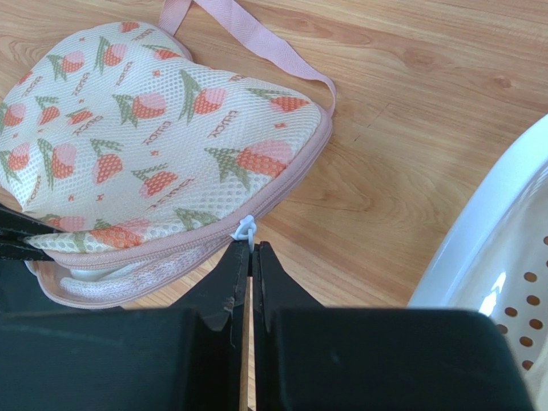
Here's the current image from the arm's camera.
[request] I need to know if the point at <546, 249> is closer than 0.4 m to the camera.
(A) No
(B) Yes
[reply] (B) Yes
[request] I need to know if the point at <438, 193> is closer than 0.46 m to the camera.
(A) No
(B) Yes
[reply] (B) Yes
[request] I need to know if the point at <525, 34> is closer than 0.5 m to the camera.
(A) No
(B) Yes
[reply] (B) Yes
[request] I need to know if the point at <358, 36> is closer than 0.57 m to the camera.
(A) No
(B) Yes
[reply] (B) Yes
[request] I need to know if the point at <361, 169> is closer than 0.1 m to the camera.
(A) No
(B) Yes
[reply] (A) No
